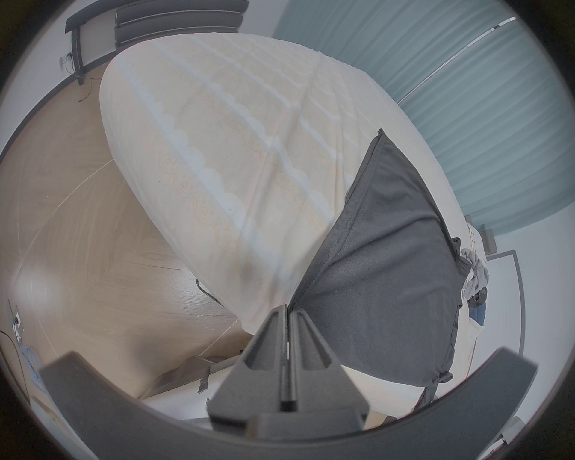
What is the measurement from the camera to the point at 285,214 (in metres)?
0.134

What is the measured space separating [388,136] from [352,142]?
0.221 metres

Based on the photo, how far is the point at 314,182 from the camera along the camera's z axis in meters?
0.158

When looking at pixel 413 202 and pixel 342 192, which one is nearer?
pixel 342 192

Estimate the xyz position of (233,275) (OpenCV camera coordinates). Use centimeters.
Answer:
(-4.1, 3.5, 11.4)

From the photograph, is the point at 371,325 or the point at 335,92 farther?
the point at 335,92

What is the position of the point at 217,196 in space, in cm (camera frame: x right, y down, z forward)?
(-5.5, -2.7, 11.6)

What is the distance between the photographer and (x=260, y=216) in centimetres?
12.4

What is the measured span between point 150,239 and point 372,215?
0.601 metres

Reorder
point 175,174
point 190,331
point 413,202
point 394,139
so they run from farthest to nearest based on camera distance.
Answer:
point 190,331, point 394,139, point 413,202, point 175,174

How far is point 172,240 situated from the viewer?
12.8 cm

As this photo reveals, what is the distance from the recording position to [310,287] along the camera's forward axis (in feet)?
0.421

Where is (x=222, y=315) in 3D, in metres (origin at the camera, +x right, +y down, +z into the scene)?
(-0.212, 0.285, 0.453)

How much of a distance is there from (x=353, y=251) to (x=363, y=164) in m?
0.139

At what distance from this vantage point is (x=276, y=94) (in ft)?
0.587

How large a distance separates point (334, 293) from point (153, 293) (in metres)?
0.536

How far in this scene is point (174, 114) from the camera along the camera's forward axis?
112 millimetres

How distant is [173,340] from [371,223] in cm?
61.7

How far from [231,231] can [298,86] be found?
275 mm

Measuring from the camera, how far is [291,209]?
13.7 centimetres

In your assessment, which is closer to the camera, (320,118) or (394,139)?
(320,118)

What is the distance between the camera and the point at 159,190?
109 mm

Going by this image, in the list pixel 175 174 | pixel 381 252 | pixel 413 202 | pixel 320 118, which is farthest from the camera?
pixel 413 202
